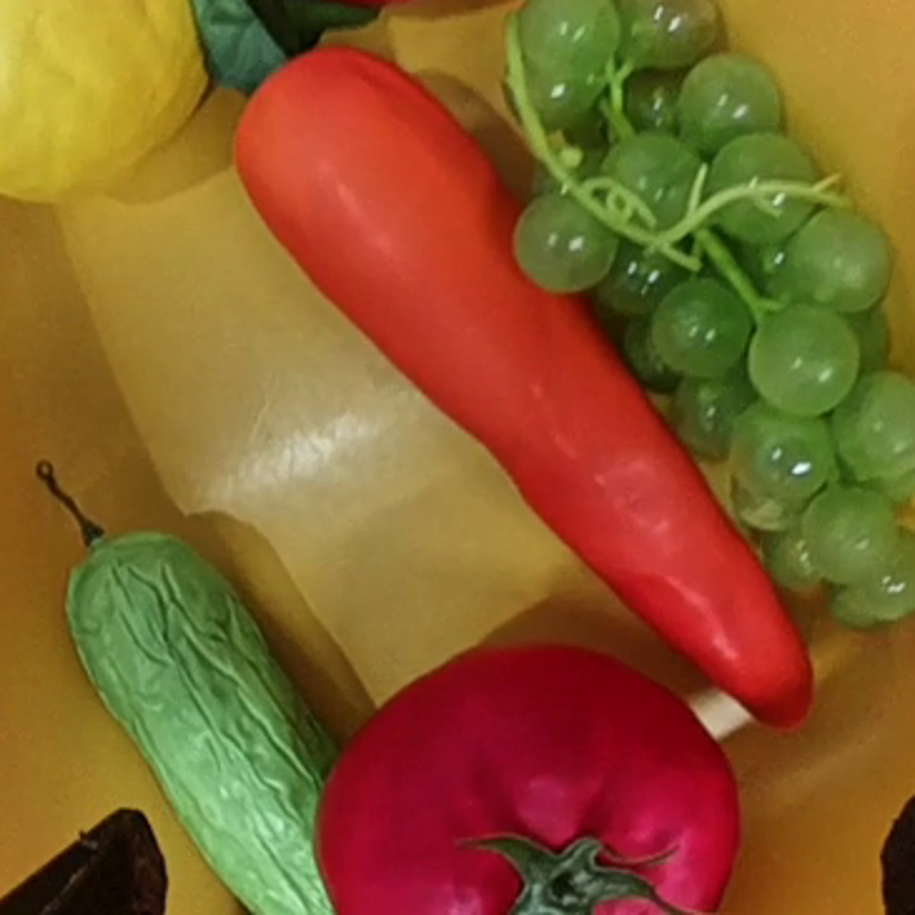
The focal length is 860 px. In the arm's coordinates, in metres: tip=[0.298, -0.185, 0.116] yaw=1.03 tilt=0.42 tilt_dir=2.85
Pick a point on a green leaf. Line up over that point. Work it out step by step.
Green leaf: at (259, 21)
Going straight down, the gripper lands at: (554, 727)
Gap right in the picture: about -0.061 m
Gap up in the picture: about 0.134 m
Picture right, in the arm's axes = (cos(yaw), sin(yaw)) = (cos(1.03), sin(1.03)) = (0.515, 0.857)
Picture up, in the arm's axes = (-sin(yaw), cos(yaw)) = (-0.857, 0.515)
Move = gap right * picture right + gap up * picture up = -0.061 * (0.515, 0.857) + 0.134 * (-0.857, 0.515) = (-0.146, 0.017) m
New position = tip + move = (0.298, -0.185) + (-0.146, 0.017) = (0.152, -0.168) m
Length of the move = sqrt((-0.146)^2 + 0.017^2) = 0.147 m
Lined up to begin with (within 0.02 m)? 0.147 >= 0.02, so no
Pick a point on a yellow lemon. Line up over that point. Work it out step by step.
Yellow lemon: at (46, 41)
Going straight down, the gripper lands at: (554, 727)
Gap right in the picture: about -0.093 m
Gap up in the picture: about 0.124 m
Picture right, in the arm's axes = (cos(yaw), sin(yaw)) = (cos(1.03), sin(1.03)) = (0.515, 0.857)
Picture up, in the arm's axes = (-sin(yaw), cos(yaw)) = (-0.857, 0.515)
Move = gap right * picture right + gap up * picture up = -0.093 * (0.515, 0.857) + 0.124 * (-0.857, 0.515) = (-0.154, -0.016) m
New position = tip + move = (0.298, -0.185) + (-0.154, -0.016) = (0.144, -0.201) m
Length of the move = sqrt((-0.154)^2 + (-0.016)^2) = 0.155 m
Lined up to begin with (within 0.02 m)? 0.155 >= 0.02, so no
